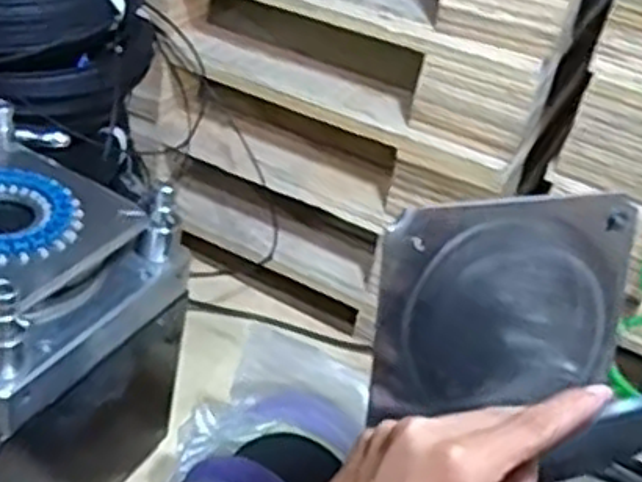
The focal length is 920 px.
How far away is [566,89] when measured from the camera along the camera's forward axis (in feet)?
3.707

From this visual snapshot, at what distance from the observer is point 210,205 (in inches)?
49.51

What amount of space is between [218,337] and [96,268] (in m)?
0.379

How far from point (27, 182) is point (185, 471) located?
26.8cm

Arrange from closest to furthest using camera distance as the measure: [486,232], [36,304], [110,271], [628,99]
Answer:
[486,232]
[36,304]
[110,271]
[628,99]

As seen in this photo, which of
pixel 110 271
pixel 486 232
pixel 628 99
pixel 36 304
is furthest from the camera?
pixel 628 99

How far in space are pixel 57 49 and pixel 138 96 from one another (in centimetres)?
27.3

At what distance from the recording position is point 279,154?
117.6cm

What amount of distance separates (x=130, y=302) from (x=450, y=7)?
49.4cm

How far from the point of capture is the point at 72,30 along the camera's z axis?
36.34 inches

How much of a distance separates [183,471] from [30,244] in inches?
9.41

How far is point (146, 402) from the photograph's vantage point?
2.831 ft

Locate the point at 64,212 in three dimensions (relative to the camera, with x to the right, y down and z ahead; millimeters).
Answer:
(-195, -22, 684)

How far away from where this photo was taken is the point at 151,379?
87.0cm

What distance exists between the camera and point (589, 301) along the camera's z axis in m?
0.608

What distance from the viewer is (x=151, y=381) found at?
0.870 m

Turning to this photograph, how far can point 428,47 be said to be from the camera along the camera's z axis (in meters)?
1.007

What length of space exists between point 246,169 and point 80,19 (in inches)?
13.20

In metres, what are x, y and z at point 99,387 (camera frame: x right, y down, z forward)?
(-0.193, 0.127, 0.797)

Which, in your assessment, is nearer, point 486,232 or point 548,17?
point 486,232

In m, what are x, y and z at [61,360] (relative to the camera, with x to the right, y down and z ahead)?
(-0.180, 0.083, 0.631)

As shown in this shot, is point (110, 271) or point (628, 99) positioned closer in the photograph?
point (110, 271)
